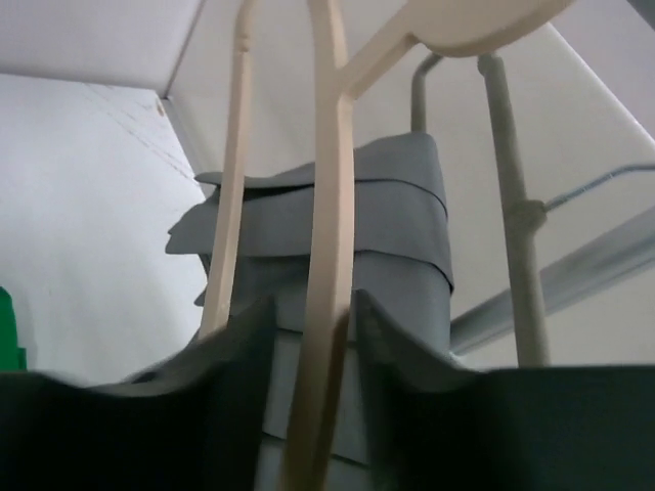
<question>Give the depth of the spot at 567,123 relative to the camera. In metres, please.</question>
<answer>0.356 m</answer>
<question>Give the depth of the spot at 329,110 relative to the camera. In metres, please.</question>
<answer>0.136 m</answer>
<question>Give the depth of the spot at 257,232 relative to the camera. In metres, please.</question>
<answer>0.225 m</answer>
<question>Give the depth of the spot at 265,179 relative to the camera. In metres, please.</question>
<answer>0.243 m</answer>
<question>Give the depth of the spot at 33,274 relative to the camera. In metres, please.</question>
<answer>0.517 m</answer>
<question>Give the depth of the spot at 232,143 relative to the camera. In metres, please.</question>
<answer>0.232 m</answer>
